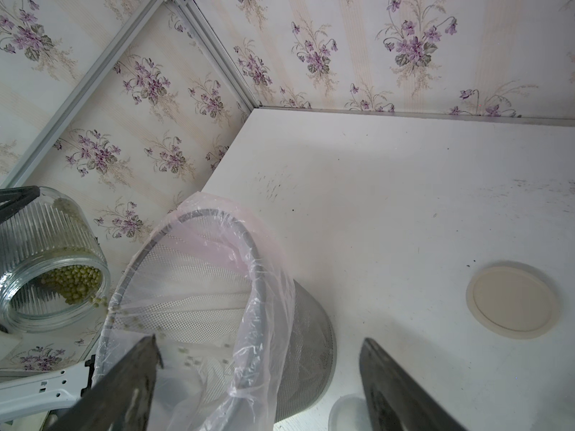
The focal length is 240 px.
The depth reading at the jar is 8 inches.
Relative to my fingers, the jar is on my left.
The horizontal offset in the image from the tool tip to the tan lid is 13 inches right.
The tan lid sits 12 inches from the camera.
